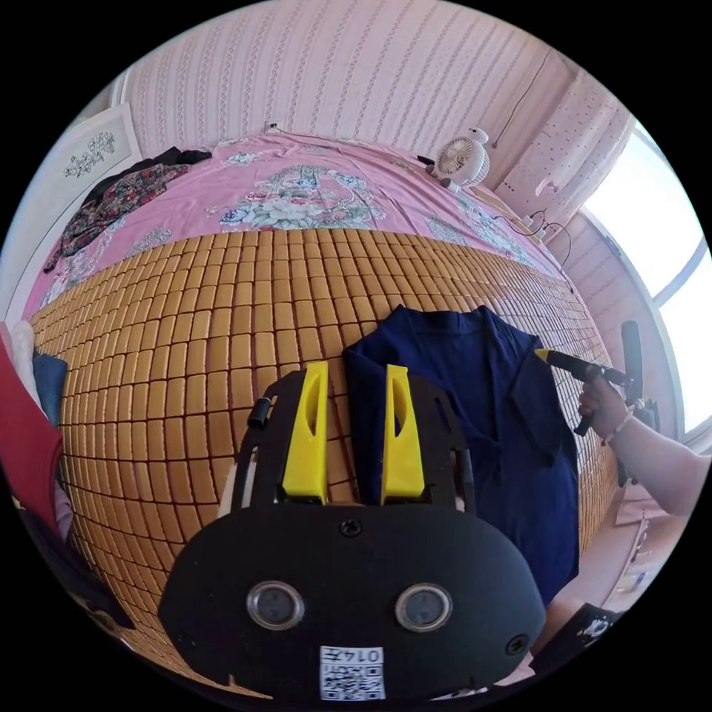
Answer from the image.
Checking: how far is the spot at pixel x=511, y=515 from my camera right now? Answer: The camera is 19.4 cm from the spot at pixel x=511, y=515.
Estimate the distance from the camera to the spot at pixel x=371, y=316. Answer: Around 26.8 cm.
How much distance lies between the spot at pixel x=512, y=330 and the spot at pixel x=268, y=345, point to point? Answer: Looks like 39.7 cm.
